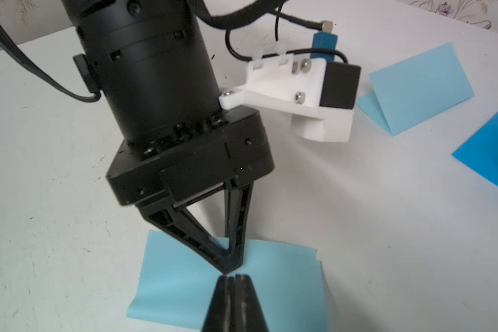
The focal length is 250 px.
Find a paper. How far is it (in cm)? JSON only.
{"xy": [421, 85], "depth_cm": 25.9}
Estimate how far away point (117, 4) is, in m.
0.098
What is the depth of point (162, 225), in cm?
13.0
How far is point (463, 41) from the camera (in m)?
0.348
